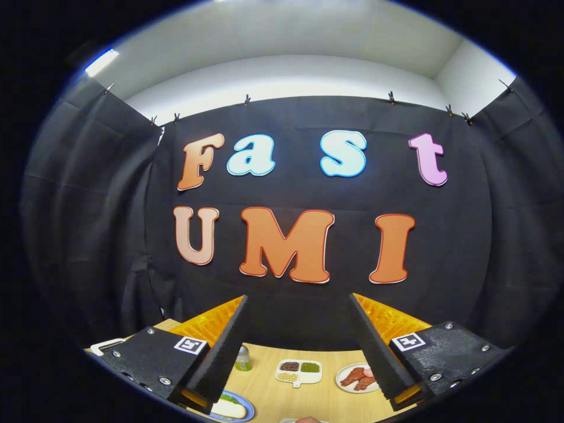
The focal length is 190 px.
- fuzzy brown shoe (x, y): Not visible.
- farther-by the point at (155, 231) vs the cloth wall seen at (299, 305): 0.309 m.
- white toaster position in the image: Not in this picture.
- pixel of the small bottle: (243, 358)
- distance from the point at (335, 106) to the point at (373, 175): 0.469 m.
